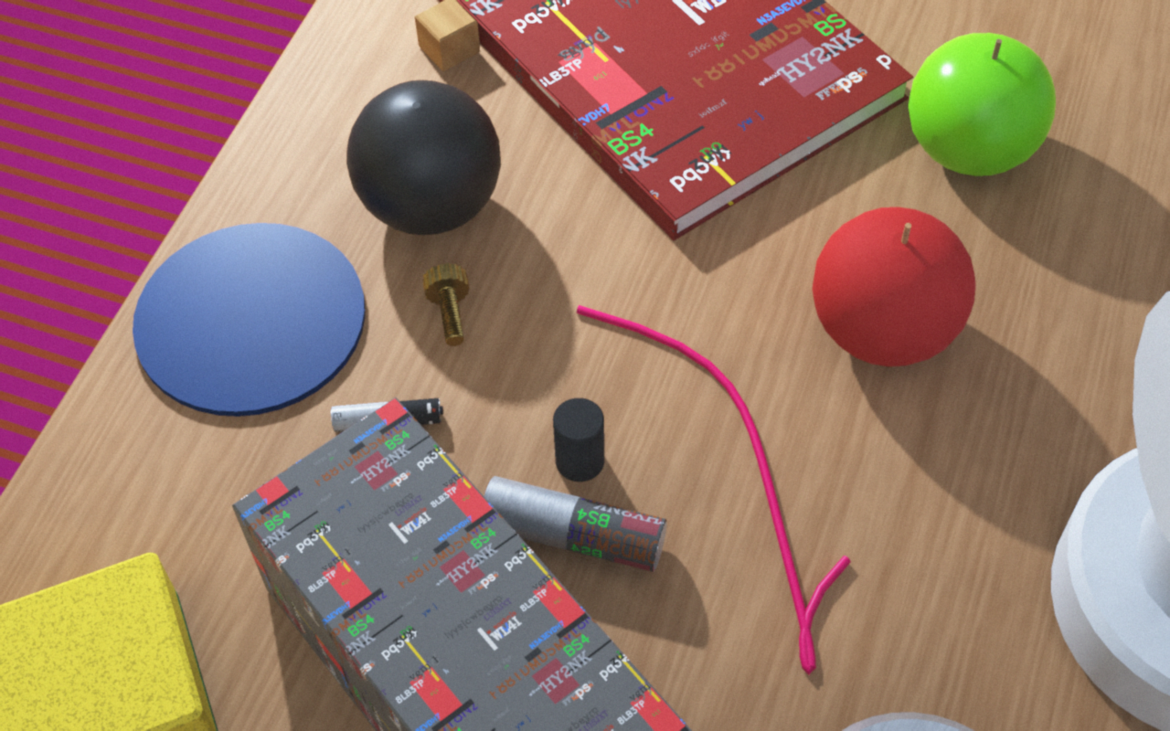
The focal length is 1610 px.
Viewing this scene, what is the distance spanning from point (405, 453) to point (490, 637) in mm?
78

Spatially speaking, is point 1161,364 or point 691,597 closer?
point 1161,364

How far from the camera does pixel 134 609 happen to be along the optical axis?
0.580m

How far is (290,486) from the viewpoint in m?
0.568

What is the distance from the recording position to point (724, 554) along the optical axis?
2.062ft

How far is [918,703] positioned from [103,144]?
3.859 ft

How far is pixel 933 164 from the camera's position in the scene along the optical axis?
2.414 feet

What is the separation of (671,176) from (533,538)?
0.186 meters

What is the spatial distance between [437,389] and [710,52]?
0.215 metres

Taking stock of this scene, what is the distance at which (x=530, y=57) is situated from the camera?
756 millimetres

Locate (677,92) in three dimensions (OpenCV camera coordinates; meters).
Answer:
(0.043, -0.126, 0.742)

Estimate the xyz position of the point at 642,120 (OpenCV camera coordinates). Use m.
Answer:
(0.026, -0.112, 0.733)

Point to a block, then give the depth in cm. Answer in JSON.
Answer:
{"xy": [447, 34], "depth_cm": 75.7}

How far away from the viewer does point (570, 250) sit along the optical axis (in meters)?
0.712

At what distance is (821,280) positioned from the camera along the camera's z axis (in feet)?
2.135

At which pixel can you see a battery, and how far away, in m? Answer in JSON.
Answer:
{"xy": [579, 524], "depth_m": 0.614}

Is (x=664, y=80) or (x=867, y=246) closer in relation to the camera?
(x=867, y=246)

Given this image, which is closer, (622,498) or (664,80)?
(622,498)

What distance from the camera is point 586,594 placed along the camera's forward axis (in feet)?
2.034
